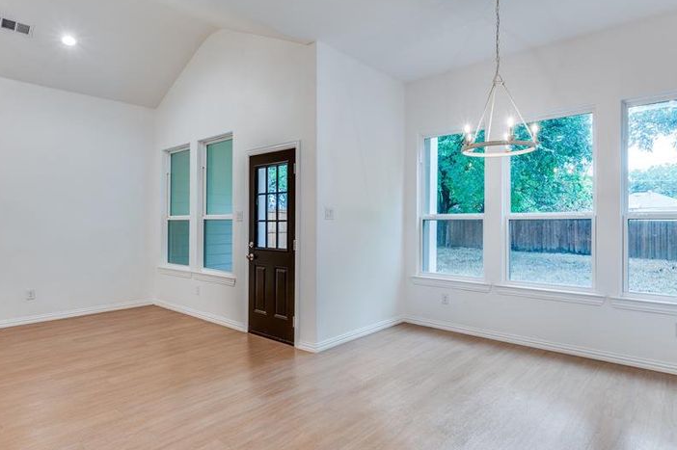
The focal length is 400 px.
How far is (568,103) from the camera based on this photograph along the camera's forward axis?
391 cm

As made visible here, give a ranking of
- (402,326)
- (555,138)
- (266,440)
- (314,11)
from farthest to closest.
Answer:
(402,326) > (555,138) > (314,11) > (266,440)

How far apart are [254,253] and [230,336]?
3.23ft

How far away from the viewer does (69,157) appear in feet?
18.5

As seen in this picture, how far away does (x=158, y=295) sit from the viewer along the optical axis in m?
6.37

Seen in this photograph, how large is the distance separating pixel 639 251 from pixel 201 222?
517 cm

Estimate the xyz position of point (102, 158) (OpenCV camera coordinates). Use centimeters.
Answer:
(-349, -99, 596)

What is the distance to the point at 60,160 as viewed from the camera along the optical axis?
557cm

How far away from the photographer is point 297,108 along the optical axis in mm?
4211

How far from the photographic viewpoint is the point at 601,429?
2.51 metres

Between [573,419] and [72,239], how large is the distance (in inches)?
244

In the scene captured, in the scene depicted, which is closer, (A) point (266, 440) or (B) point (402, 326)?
(A) point (266, 440)

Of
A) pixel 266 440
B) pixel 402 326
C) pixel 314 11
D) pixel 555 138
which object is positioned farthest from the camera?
pixel 402 326

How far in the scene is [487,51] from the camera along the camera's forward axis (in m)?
4.19

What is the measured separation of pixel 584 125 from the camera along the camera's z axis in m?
3.87

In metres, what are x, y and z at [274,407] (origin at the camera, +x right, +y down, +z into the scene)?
(-0.45, 1.29, 2.86)

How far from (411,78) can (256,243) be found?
2.83 m

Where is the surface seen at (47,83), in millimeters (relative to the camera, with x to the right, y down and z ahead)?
(-3892, -1906, 5379)

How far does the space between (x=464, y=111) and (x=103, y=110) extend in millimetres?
5162

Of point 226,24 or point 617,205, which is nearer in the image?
point 617,205

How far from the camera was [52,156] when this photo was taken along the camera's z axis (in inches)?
217

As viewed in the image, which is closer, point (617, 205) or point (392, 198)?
point (617, 205)

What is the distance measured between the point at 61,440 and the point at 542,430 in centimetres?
296
